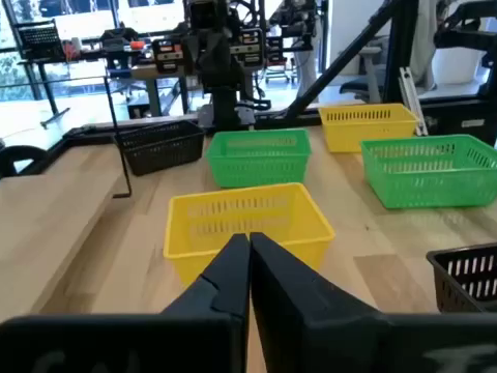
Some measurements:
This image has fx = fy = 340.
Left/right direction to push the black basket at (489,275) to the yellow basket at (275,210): left.
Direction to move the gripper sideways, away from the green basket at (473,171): left.
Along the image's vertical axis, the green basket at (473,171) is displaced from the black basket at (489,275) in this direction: up.
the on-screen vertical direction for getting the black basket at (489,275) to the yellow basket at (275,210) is up
